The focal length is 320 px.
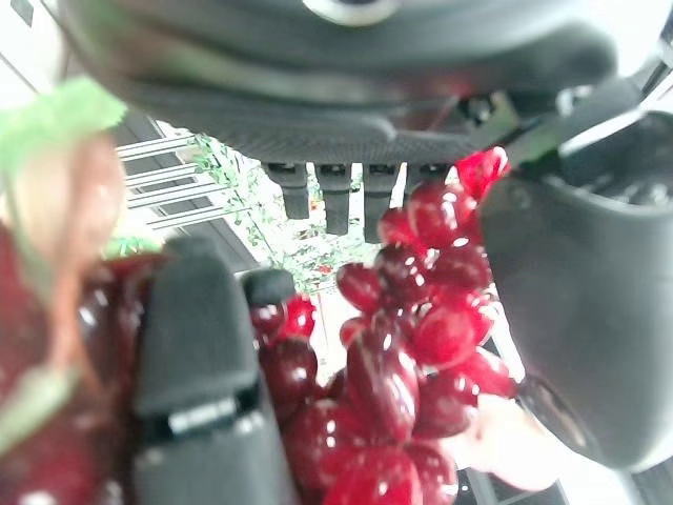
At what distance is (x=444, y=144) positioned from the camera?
63mm

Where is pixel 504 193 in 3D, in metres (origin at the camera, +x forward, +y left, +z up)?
(0.064, -0.031, 0.014)

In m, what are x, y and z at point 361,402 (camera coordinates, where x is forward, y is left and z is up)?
(0.083, -0.002, -0.036)

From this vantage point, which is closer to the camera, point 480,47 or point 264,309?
point 480,47

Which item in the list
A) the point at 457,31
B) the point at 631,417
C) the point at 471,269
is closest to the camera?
the point at 457,31

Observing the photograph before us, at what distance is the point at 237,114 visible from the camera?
0.174 feet

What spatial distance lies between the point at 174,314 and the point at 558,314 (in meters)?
0.079

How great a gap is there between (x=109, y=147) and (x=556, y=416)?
137 millimetres

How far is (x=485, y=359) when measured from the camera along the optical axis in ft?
0.321

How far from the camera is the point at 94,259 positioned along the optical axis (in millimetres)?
71

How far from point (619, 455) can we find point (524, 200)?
6.0cm

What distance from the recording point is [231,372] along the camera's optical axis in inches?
2.41

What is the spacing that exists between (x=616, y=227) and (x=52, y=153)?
11.7 centimetres

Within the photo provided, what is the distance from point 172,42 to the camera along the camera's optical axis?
0.042m

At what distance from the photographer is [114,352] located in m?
0.063

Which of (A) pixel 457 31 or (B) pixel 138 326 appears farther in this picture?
(B) pixel 138 326

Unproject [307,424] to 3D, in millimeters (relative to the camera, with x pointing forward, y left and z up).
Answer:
(81, 11, -41)

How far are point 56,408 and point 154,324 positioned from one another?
0.064ft

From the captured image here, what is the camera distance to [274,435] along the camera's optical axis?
6.6cm

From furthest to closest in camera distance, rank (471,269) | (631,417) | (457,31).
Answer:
(471,269) > (631,417) > (457,31)

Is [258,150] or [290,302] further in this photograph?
[290,302]

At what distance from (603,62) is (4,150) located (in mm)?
121

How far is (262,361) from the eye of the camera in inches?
3.75
